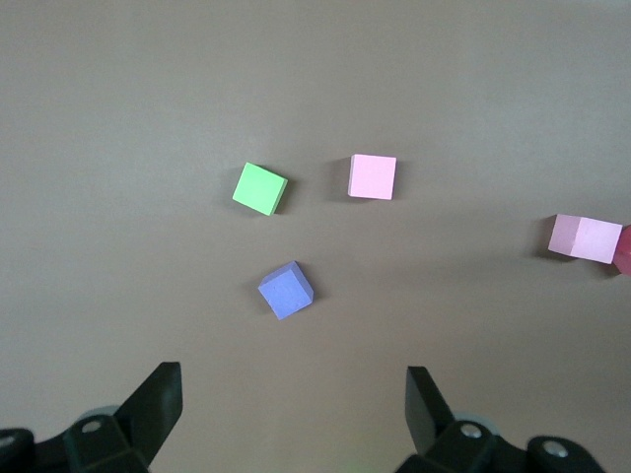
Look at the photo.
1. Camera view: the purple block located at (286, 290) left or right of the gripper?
Left!
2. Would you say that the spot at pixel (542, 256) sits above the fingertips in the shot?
Yes.
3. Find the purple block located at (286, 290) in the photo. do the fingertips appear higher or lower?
The fingertips are lower in the photo.
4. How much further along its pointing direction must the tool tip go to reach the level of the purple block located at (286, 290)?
Around 41.2 cm to go.
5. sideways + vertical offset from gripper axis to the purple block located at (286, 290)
You'd move 3.9 cm left and 4.9 cm down.
